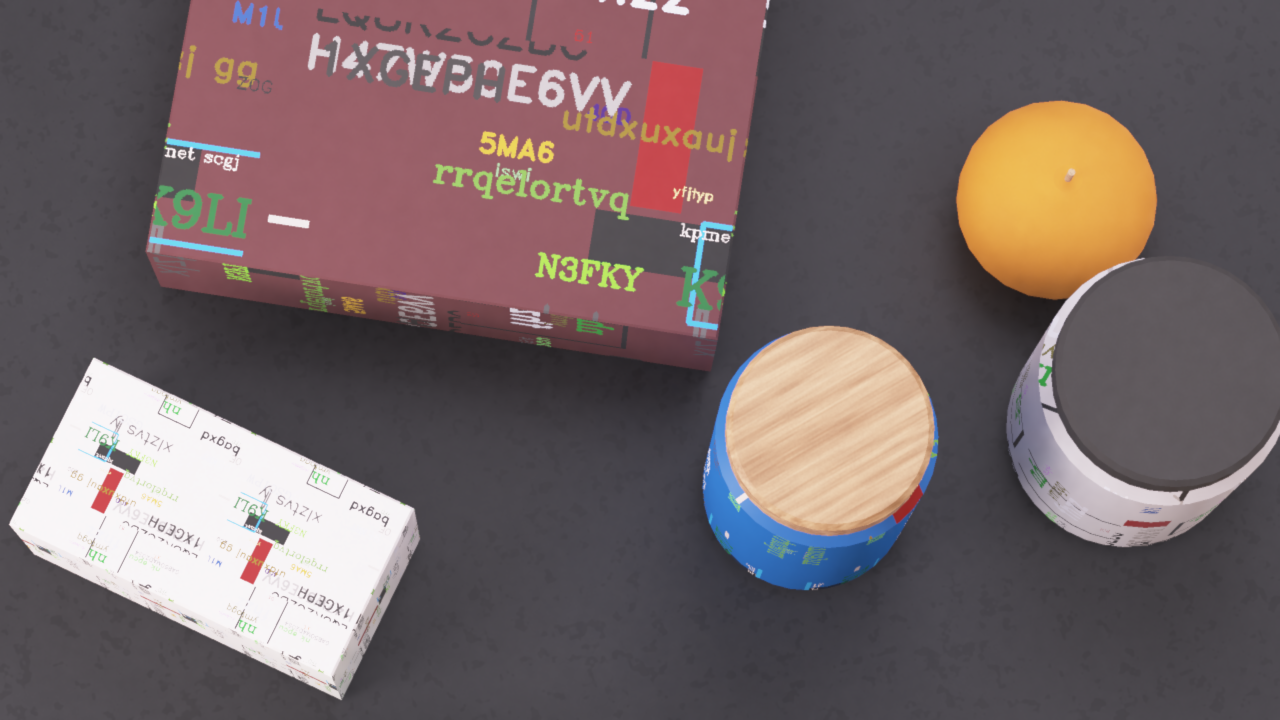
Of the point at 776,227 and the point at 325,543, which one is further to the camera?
the point at 776,227

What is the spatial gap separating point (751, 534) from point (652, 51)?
0.181 metres

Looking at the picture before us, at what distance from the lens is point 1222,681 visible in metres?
1.484

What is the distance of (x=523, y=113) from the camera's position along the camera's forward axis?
1454 millimetres

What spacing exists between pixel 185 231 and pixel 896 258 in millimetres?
263

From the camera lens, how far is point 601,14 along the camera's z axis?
146.2 centimetres

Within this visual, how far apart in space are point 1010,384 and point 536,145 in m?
0.199

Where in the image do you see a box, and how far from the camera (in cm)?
(217,528), 141.1 cm

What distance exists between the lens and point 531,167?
145.1 cm

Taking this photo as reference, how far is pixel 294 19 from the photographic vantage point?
1459mm

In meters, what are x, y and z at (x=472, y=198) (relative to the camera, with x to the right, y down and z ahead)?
(-0.059, -0.057, 1.448)

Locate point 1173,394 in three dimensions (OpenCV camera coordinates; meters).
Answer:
(0.179, 0.012, 1.377)

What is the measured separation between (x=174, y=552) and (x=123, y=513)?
0.88 inches

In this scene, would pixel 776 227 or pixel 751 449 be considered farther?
pixel 776 227

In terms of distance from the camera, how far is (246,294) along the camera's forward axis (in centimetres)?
149.1

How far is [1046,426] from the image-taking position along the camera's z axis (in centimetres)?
139.8

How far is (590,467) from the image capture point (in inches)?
58.78
